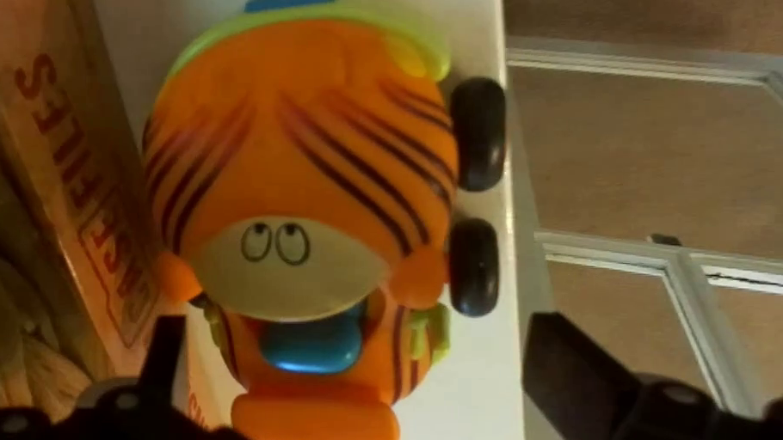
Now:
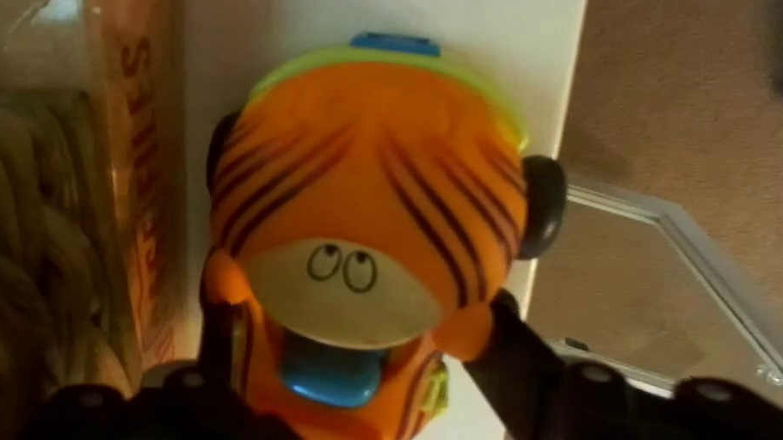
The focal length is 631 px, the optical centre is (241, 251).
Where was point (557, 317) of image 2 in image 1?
[665, 207]
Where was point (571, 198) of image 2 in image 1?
[658, 75]
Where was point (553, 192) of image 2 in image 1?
[493, 118]
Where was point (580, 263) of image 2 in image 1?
[683, 143]
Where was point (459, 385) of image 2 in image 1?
[465, 327]
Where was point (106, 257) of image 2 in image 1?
[36, 276]
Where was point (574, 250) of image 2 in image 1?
[674, 131]
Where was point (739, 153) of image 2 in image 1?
out of view
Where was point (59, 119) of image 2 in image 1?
out of view
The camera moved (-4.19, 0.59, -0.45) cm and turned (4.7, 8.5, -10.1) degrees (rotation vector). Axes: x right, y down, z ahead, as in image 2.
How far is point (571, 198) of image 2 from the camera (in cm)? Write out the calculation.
Match in image 1: (658, 75)
Lens distortion: small
Without the rotation = (658, 75) rotated by (-4.7, -8.5, 10.1) degrees = (547, 202)
Disparity in x = 547 - 571 = -24 px
Pixels from centre = 547 - 241 = 306 px
Depth = (focal length × move right - pixels from centre × move ahead) / disparity = (631 × (-4.19) - 306 × (-0.45)) / (-24) = (-2643.89 - (-137.7)) / (-24) = -2506.19 / (-24) = 104.4 cm
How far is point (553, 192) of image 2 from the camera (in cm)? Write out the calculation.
Match in image 1: (493, 118)
Lens distortion: small
Without the rotation = (493, 118) rotated by (-4.7, -8.5, 10.1) degrees = (402, 211)
Disparity in x = 402 - 553 = -151 px
Pixels from centre = 402 - 241 = 161 px
Depth = (focal length × move right - pixels from centre × move ahead) / disparity = (631 × (-4.19) - 161 × (-0.45)) / (-151) = (-2643.89 - (-72.45)) / (-151) = -2571.44 / (-151) = 17.0 cm
